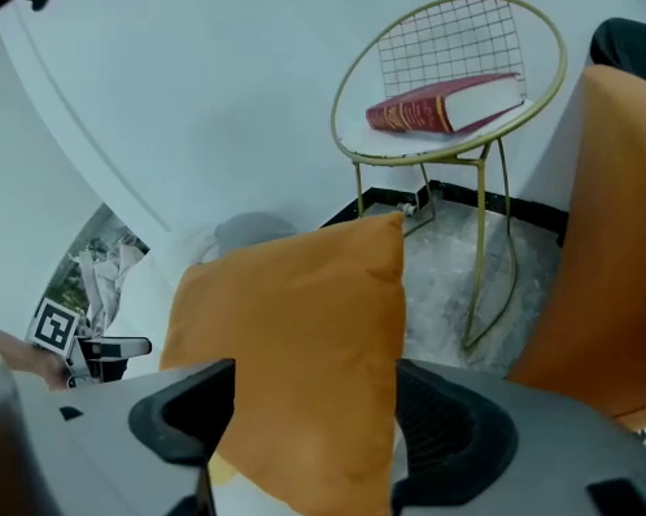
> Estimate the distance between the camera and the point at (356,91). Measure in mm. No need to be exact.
474 mm.
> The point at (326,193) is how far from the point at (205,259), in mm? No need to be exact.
598 mm.
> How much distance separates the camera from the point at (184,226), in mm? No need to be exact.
611 mm.
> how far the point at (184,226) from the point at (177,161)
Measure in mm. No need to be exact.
229 mm.
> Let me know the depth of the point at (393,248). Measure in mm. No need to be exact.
216 mm.
